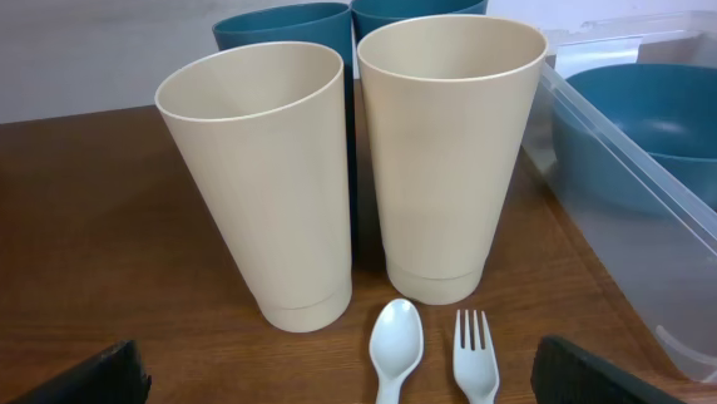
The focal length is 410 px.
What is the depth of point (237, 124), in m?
0.163
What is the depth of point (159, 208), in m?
0.406
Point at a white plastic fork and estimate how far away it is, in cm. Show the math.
Pixel: (474, 359)
Opposite edges: (455, 375), (498, 375)
Size in pixels = 498 − 455 = 43 px
Physical size ≈ 2.4 cm
Depth = focal length × physical size / size in pixels = 410 × 2.4 / 43 = 22.9 cm
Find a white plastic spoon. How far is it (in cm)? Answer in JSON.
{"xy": [396, 339], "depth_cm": 25.7}
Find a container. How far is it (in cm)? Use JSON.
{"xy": [669, 246], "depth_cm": 20.1}
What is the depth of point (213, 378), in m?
0.259
